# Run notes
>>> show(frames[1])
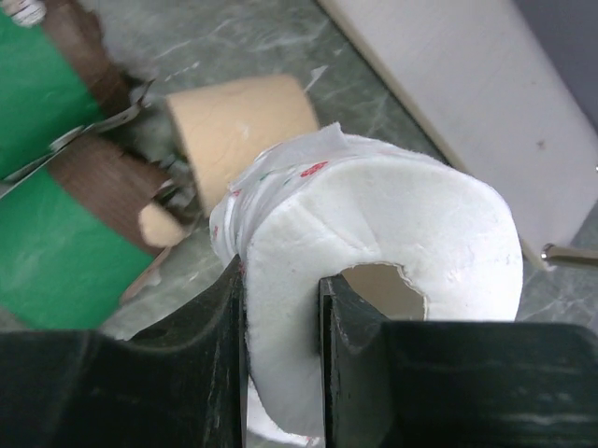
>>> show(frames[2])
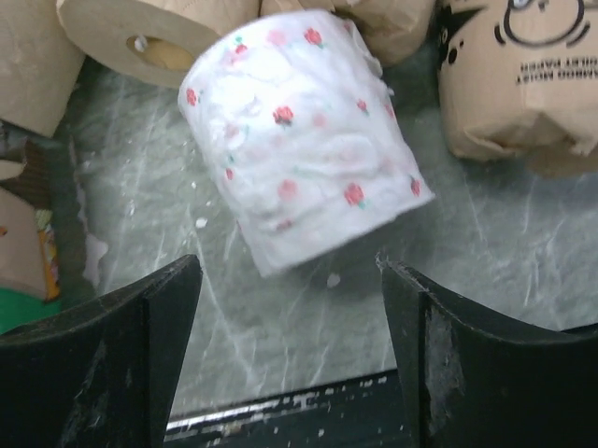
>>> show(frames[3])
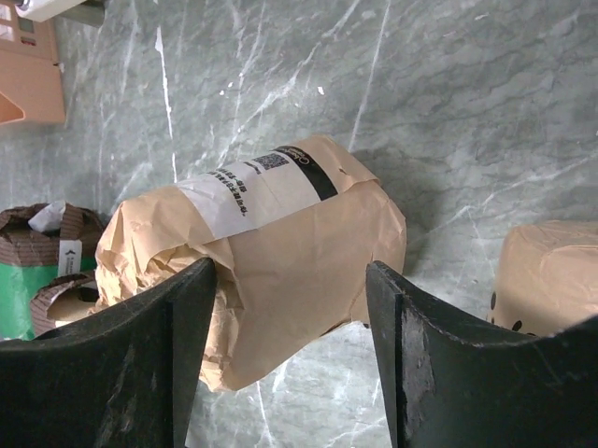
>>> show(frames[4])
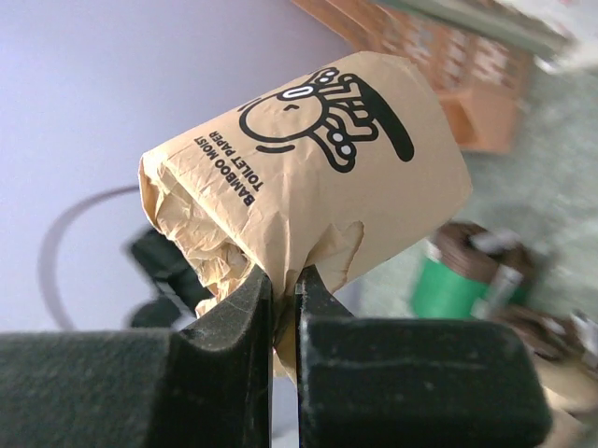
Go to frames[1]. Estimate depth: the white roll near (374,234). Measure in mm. 115 millimetres.
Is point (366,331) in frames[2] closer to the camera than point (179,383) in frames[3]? No.
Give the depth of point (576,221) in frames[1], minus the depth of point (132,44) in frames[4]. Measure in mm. -107 millimetres.
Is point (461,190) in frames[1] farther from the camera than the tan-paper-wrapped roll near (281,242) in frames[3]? No.
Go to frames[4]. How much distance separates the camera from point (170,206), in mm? 152 millimetres.
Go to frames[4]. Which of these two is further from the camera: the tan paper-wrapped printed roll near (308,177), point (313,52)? Point (313,52).
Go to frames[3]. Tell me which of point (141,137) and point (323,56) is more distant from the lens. Point (141,137).
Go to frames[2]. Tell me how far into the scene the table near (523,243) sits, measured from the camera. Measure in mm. 279 millimetres.
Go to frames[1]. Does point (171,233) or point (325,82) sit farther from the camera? Point (325,82).
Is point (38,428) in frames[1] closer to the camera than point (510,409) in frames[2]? Yes.
